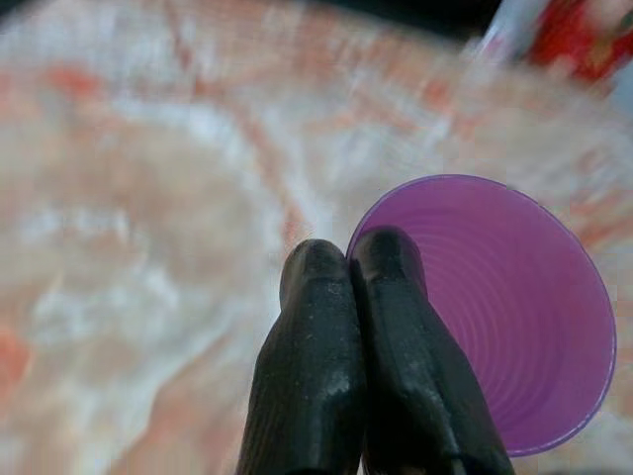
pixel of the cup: (513, 318)
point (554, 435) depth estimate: 10.1cm.
